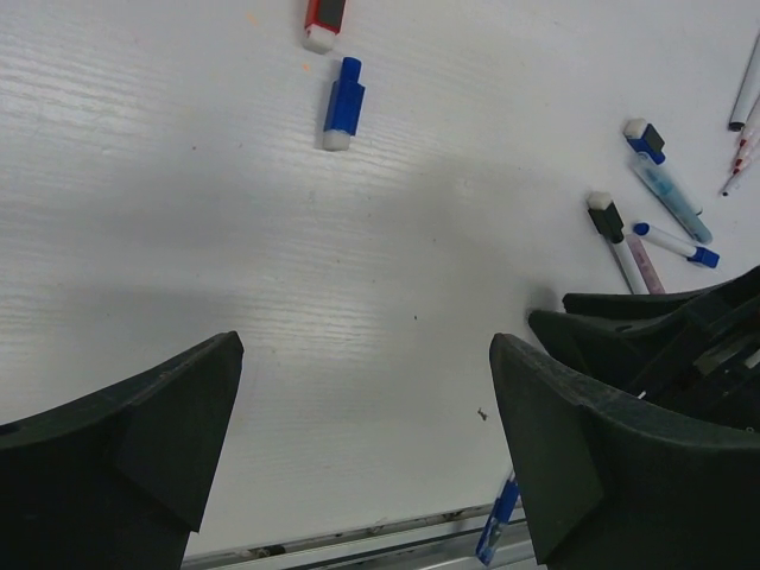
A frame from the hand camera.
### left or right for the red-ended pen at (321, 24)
Left.

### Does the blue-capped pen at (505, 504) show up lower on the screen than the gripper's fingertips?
Yes.

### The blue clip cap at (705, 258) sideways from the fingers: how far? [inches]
10.4 in to the right.

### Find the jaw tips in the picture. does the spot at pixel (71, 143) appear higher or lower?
Higher.

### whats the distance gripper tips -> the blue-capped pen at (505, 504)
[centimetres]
24.5 cm.

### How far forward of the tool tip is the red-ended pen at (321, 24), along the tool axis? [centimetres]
12.9 cm.

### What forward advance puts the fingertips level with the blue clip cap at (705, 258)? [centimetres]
16.9 cm.

